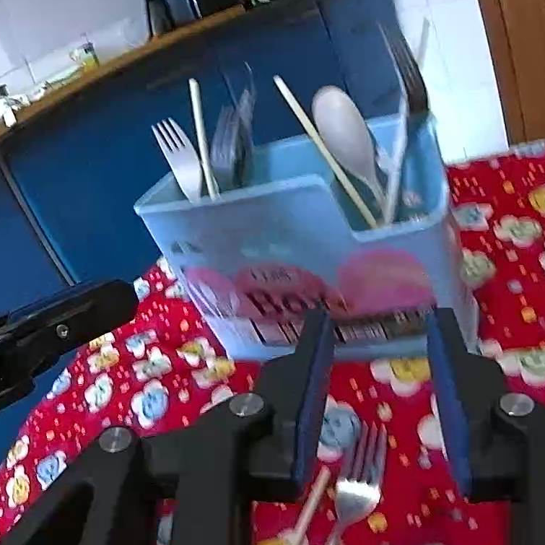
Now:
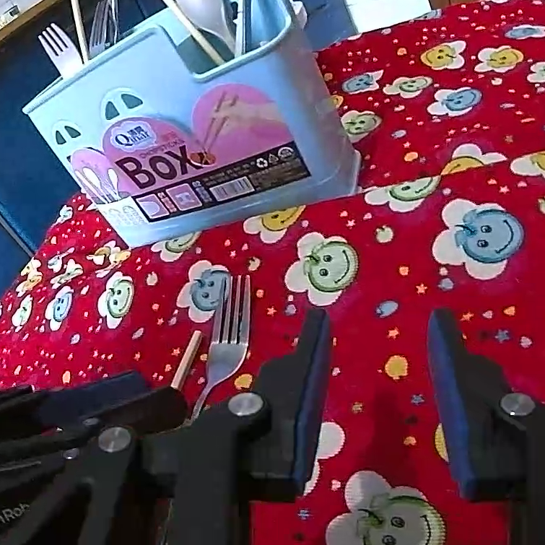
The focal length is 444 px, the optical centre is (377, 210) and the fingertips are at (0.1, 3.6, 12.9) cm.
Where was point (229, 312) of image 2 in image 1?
[360, 456]
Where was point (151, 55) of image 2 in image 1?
[309, 208]
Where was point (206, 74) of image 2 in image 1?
[365, 235]
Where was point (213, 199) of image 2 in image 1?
[339, 337]
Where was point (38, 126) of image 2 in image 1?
[150, 229]
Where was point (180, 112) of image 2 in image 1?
[328, 263]
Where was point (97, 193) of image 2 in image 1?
[207, 305]
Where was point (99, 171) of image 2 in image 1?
[219, 291]
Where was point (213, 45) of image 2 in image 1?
[359, 192]
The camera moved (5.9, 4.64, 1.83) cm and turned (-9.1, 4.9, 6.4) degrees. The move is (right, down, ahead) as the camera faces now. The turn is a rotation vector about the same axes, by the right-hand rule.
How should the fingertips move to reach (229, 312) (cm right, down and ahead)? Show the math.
In image 1: (360, 456)
Lens distortion: too large to triangulate
Depth ≈ 21.0 cm
Right of the camera ≈ -7.4 cm
Down from the camera ≈ 5.2 cm
Offset = (right, down, depth) - fingertips = (-7.4, 5.2, 21.0) - (0.1, 3.6, 12.9) = (-7.5, 1.6, 8.1) cm
If I closed now, would that point be between the fingertips? no
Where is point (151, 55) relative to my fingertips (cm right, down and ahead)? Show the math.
In image 1: (309, 208)
Lens distortion: too large to triangulate
Depth ≈ 18.9 cm
Right of the camera ≈ -11.2 cm
Down from the camera ≈ -7.7 cm
Offset = (right, down, depth) - fingertips = (-11.2, -7.7, 18.9) - (0.1, 3.6, 12.9) = (-11.3, -11.3, 6.0) cm
If I closed now, would that point be between the fingertips? no
